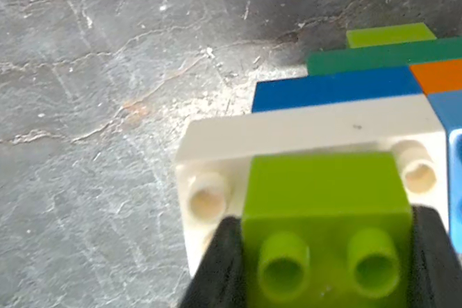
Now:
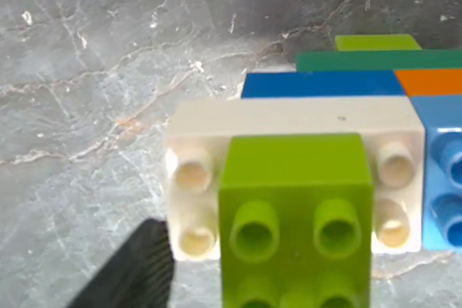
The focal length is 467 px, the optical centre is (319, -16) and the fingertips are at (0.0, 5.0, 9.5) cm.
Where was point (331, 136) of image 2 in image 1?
[357, 154]
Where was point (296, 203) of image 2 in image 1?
[326, 235]
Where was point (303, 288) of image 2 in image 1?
out of view
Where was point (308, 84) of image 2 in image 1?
[322, 89]
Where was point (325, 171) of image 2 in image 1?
[356, 198]
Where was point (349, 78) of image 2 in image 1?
[365, 79]
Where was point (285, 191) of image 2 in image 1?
[314, 222]
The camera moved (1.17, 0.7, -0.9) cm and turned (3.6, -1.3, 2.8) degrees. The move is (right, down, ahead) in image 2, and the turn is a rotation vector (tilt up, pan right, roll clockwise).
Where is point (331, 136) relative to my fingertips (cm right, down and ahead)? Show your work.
Same point in image 1: (357, 154)
Lens distortion: small
With the camera's turn undone = (357, 154) rotated by (-3.6, 1.3, -2.8) degrees = (378, 186)
Disparity in y = 186 - 136 = 50 px
Pixels from centre = 186 - (-16) = 202 px
Depth = (focal length * move down - pixels from centre * move ahead) / disparity = (467 * 0.7 - 202 * (-0.9)) / 50 = (326.9 - (-181.8)) / 50 = 508.7 / 50 = 10.2 cm
Right of the camera ≈ 0.3 cm
Down from the camera ≈ 3.1 cm
Offset = (right, down, depth) - fingertips = (0.3, 3.1, 10.2) - (0.0, 5.0, 9.5) = (0.3, -1.9, 0.7) cm
If I closed now, would that point be between the fingertips? maybe
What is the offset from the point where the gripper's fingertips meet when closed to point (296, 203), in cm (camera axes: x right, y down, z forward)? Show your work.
Same point in image 1: (326, 235)
Lens distortion: small
With the camera's turn undone = (326, 235) rotated by (-3.6, 1.3, -2.8) degrees = (351, 273)
Disparity in y = 273 - 203 = 70 px
Pixels from centre = 273 - (-16) = 289 px
Depth = (focal length * move down - pixels from centre * move ahead) / disparity = (467 * 0.7 - 289 * (-0.9)) / 70 = (326.9 - (-260.1)) / 70 = 587 / 70 = 8.4 cm
Right of the camera ≈ -0.4 cm
Down from the camera ≈ 3.7 cm
Offset = (right, down, depth) - fingertips = (-0.4, 3.7, 8.4) - (0.0, 5.0, 9.5) = (-0.4, -1.3, -1.1) cm
If I closed now, would that point be between the fingertips? maybe
